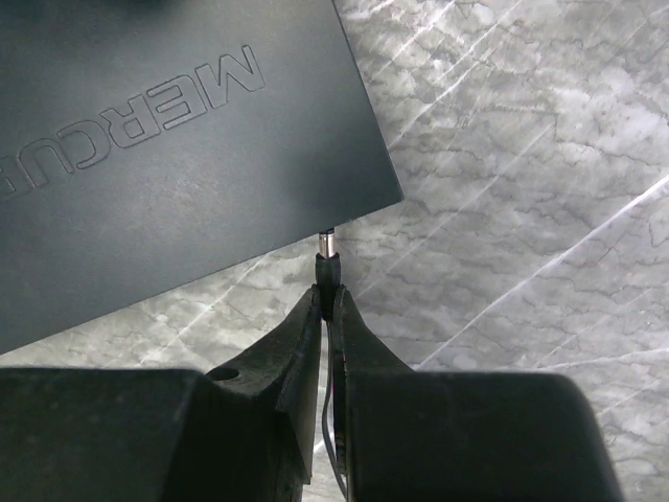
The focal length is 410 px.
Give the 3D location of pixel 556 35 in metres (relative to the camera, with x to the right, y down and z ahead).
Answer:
(0.067, -0.067, 0.127)

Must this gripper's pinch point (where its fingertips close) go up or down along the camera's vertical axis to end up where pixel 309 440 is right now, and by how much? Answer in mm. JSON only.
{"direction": "down", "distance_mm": 29}

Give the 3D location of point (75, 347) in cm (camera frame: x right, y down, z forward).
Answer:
(-11.0, 4.1, 16.8)

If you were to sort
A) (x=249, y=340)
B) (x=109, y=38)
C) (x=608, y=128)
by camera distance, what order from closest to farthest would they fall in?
(x=109, y=38) < (x=608, y=128) < (x=249, y=340)

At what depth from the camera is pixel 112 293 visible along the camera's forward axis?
13.3 centimetres

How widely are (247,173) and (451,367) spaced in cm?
11.2

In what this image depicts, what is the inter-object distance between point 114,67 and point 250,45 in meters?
0.039

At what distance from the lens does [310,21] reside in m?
0.109

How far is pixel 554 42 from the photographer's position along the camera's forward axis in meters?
0.128

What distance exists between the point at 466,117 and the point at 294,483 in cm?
11.7

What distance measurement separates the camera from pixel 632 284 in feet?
0.511

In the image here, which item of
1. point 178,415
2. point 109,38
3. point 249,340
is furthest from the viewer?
point 249,340

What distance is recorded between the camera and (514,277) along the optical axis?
15.5cm

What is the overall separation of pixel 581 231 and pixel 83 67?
16.9 cm

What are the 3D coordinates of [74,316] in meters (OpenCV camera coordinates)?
(-0.089, 0.022, 0.135)

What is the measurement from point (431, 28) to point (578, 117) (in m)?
0.057

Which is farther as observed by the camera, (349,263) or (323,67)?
(349,263)

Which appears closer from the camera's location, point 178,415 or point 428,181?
point 178,415

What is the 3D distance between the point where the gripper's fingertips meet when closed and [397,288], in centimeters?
2.8

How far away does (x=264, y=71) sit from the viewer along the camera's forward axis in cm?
11.3

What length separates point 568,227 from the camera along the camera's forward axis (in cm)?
14.8

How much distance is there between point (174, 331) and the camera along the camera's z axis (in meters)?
0.164

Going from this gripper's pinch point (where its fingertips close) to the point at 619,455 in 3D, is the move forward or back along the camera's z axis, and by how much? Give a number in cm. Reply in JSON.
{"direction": "forward", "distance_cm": 3.5}

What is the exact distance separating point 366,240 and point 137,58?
9.0 cm

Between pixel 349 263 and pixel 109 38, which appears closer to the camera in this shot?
pixel 109 38

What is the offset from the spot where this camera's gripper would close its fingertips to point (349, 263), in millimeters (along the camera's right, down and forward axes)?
(8, -13, 5)

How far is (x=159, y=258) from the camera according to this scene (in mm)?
132
